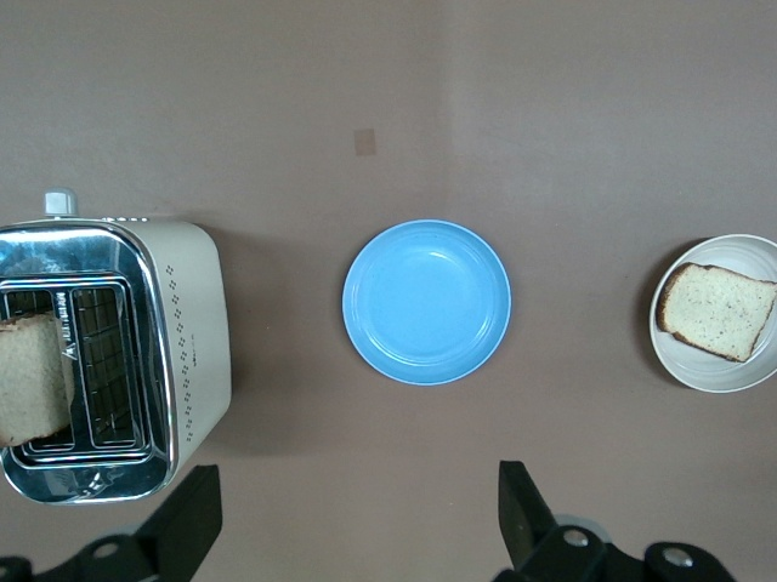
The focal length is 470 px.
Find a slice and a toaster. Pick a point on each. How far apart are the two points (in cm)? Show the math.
Slice: pixel (713, 308), depth ≈ 57.1 cm
Toaster: pixel (130, 285), depth ≈ 38.3 cm
Gap across the image ≈ 60.8 cm
Depth gap = 57.1 - 38.3 = 18.8 cm
Total distance = √(gap across the image² + depth gap²) = √(60.8² + 18.8²) = 63.6 cm
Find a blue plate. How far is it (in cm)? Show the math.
Pixel: (427, 285)
Edges: (367, 361), (486, 243)
Apparent size = √((486 - 367)² + (361 - 243)²) = 168 px
Actual size ≈ 19.9 cm
Depth = focal length · actual size / apparent size = 470 · 19.9 / 168 = 55.7 cm
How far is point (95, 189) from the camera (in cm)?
54.1
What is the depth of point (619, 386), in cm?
60.2
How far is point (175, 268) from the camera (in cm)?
42.6
